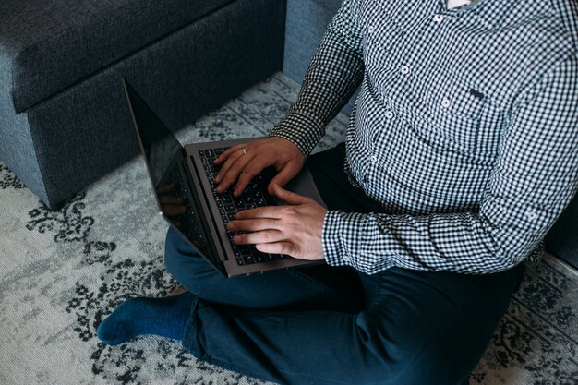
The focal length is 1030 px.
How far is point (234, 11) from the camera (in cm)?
231.8
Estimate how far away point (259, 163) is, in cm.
186.8
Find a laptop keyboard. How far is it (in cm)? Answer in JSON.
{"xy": [238, 205], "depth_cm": 183.6}
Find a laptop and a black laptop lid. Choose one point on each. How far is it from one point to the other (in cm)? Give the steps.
Laptop: at (204, 198), depth: about 182.6 cm
Black laptop lid: at (167, 172), depth: about 175.6 cm
Difference across the image: about 7.3 cm
Depth difference = 182.6 - 175.6 = 7.0 cm
Straight-line distance = sqrt(difference across the image^2 + depth difference^2) = sqrt(7.3^2 + 7.0^2) = 10.1 cm
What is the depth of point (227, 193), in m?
1.847
